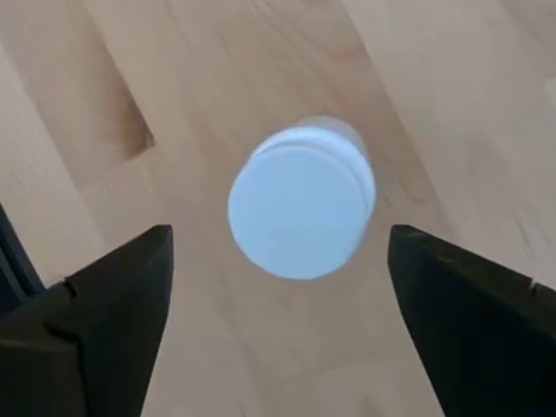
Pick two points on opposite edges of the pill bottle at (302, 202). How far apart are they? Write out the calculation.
Physical span ≈ 4.0 cm
Opposite edges: (232, 232), (373, 173)
Apparent span = sqrt((373 - 232)^2 + (232 - 173)^2) = 153 px
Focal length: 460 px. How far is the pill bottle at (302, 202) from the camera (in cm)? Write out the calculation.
Depth = focal length * physical span / apparent span = 460 * 4.0 / 153 = 12.0 cm
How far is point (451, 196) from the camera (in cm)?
16.9
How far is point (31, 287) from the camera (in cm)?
22.7
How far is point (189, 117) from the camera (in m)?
0.190
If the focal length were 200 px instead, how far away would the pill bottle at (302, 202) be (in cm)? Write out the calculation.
Depth = focal length * physical span / apparent span = 200 * 4.0 / 153 = 5.2 cm
